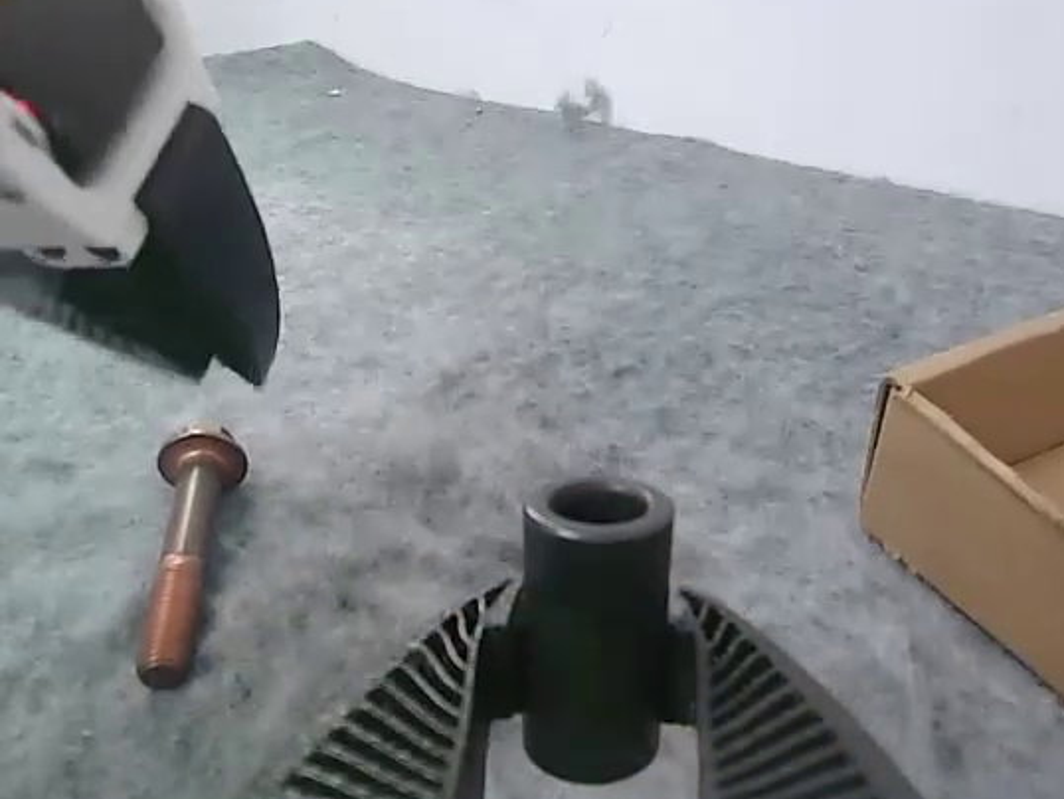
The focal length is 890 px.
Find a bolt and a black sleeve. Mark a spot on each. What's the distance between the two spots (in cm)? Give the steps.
Bolt: at (182, 562), depth: about 19.1 cm
Black sleeve: at (594, 616), depth: about 11.0 cm
Offset in the image plane: about 9.3 cm
Depth offset = 19.1 - 11.0 = 8.1 cm
Straight-line distance = sqrt(offset in the image plane^2 + depth offset^2) = sqrt(9.3^2 + 8.1^2) = 12.3 cm
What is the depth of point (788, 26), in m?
0.404
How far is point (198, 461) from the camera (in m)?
0.217
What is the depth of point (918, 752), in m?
0.163
